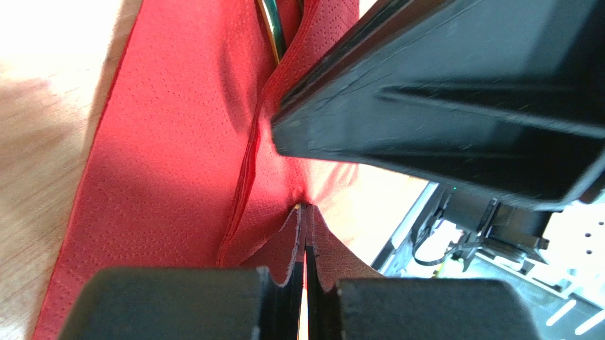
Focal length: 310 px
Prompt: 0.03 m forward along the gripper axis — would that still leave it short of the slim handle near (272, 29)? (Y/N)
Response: N

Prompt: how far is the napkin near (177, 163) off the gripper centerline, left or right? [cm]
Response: left: 3.6 cm

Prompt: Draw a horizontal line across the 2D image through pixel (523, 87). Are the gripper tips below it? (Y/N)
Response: Y

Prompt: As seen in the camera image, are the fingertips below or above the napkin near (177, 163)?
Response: below

